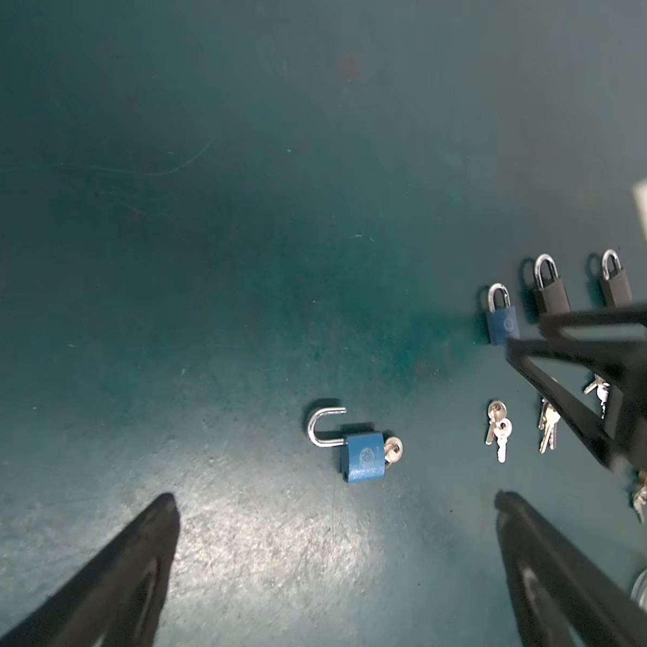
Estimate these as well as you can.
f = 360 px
remaining stroke from the fingertips to the shackle at [324, 426]	4 inches
fingertip approach distance the key at [393, 449]	4 inches
viewer distance to the open blue padlock at [362, 456]	8 inches
left or right from the fingertips to the key at [393, 449]	right
